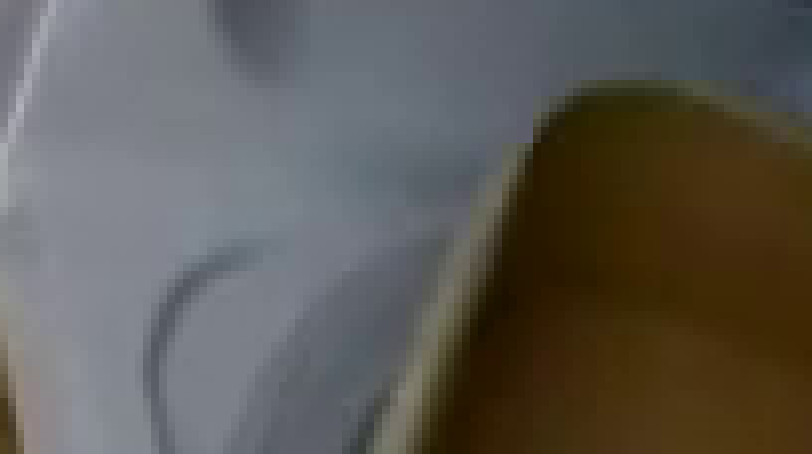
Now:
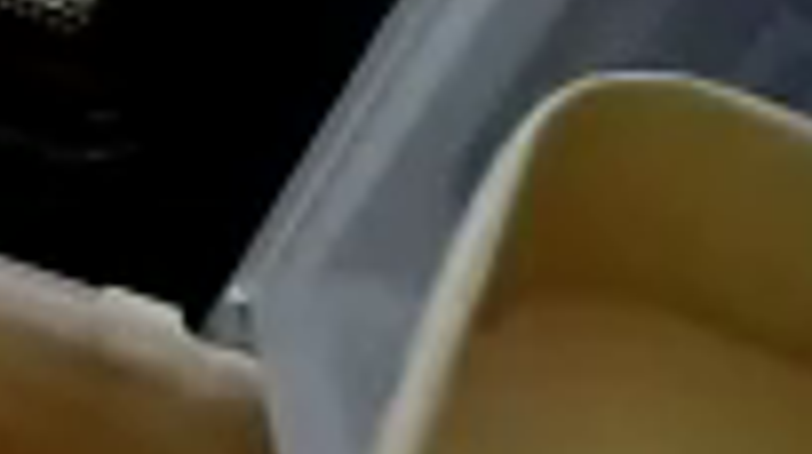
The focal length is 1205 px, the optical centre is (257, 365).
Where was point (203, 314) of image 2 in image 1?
out of view
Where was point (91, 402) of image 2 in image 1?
out of view
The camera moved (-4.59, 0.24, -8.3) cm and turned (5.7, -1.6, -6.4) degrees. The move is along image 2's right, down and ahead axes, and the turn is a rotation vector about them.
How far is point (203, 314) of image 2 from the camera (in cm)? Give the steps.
In image 1: out of view, so can't triangulate
Depth by eye: about 33.7 cm
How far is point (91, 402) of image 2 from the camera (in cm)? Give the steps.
In image 1: out of view, so can't triangulate
Depth by eye: about 31.8 cm
